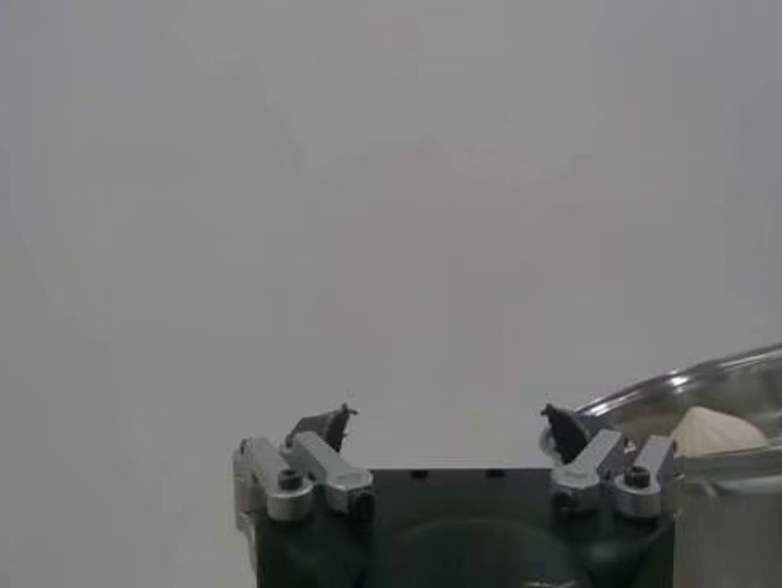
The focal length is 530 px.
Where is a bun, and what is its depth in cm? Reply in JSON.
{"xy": [715, 432], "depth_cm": 37.1}
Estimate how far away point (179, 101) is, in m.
0.62
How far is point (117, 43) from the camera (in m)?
0.61
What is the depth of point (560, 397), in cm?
65.6
